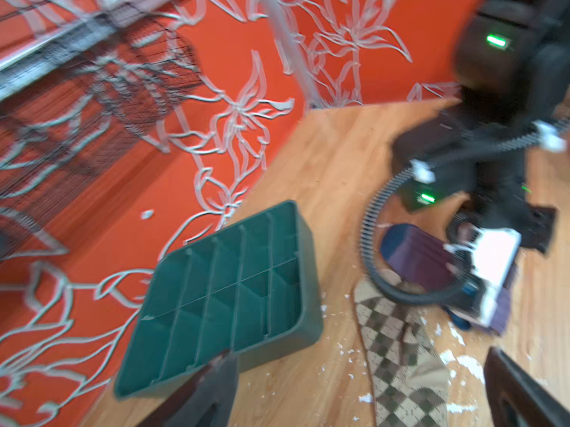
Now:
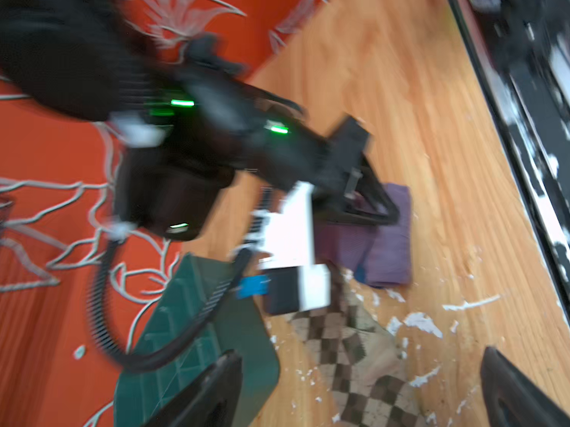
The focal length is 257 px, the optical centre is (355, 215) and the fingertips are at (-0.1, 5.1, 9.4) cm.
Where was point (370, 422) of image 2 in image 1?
[401, 416]
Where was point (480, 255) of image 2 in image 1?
[542, 347]
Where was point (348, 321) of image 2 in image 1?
[413, 332]
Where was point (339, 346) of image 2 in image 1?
[394, 346]
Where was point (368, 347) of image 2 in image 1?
[421, 360]
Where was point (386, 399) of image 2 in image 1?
[422, 406]
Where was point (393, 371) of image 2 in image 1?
[437, 388]
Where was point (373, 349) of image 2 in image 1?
[424, 364]
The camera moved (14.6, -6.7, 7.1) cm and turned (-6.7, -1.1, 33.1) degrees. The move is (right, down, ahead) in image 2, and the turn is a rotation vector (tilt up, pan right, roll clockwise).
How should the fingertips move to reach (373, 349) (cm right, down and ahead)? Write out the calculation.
In image 1: (424, 364)
Lens distortion: small
With the camera's turn undone = (424, 364) rotated by (6.7, 1.1, -33.1) degrees = (485, 269)
Disparity in x = 485 − 373 = 112 px
Pixels from centre = 485 − 355 = 130 px
Depth = (focal length × move right − pixels from centre × move ahead) ÷ disparity = (257 × 14.6 − 130 × 7.1) ÷ 112 = (3752.2 − 923) ÷ 112 = 2829.2 ÷ 112 = 25.3 cm
Right of the camera ≈ 1.8 cm
Down from the camera ≈ 12.3 cm
Offset = (right, down, depth) − fingertips = (1.8, 12.3, 25.3) − (-0.1, 5.1, 9.4) = (1.9, 7.2, 15.9) cm
Would closing now pinch that exact spot? no
